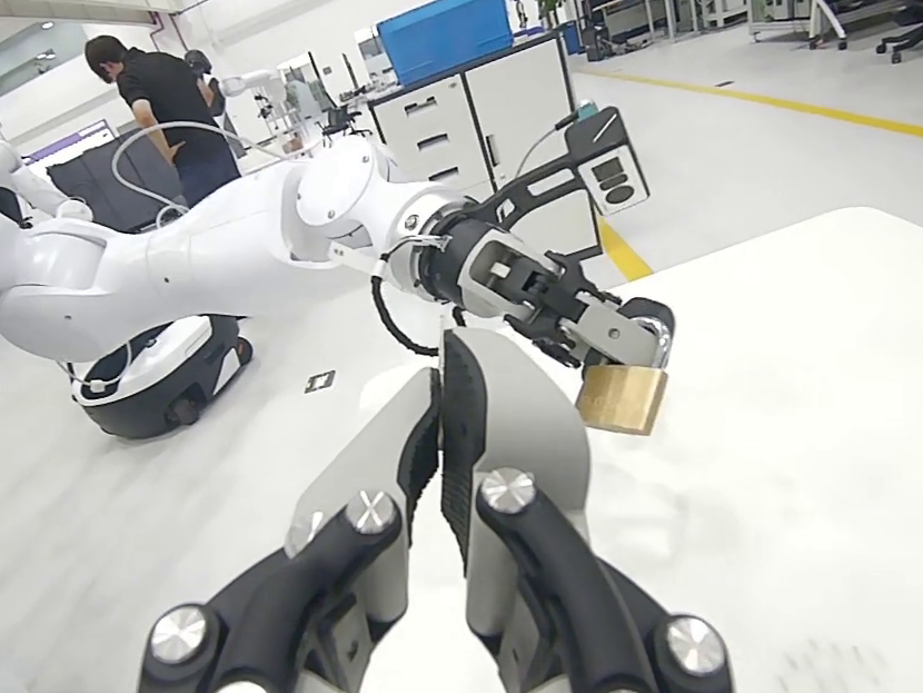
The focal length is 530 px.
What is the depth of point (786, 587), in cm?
27.6
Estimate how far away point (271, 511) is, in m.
1.86
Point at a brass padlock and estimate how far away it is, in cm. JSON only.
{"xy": [619, 397], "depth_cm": 28.6}
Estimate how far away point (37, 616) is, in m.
1.82
